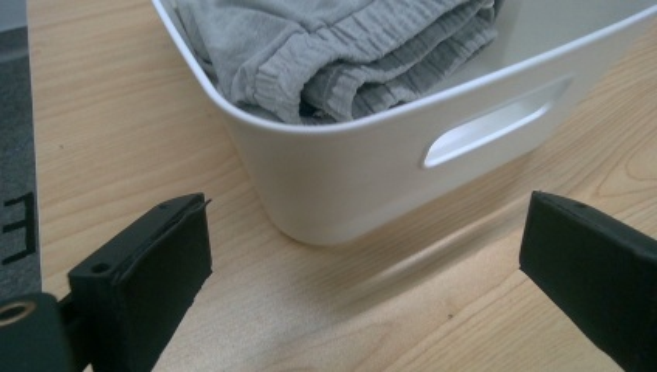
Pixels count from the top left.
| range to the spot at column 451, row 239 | 6.9 inches. |
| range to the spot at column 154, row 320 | 2.6 inches. |
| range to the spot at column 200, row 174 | 7.8 inches. |
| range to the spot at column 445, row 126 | 4.3 inches. |
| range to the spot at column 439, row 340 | 5.9 inches. |
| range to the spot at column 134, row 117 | 8.9 inches. |
